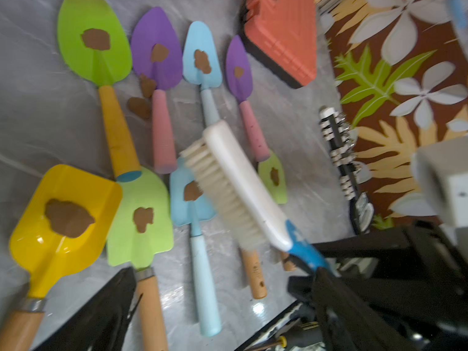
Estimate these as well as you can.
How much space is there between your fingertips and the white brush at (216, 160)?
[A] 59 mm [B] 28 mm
A
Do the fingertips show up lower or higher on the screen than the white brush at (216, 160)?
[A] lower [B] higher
A
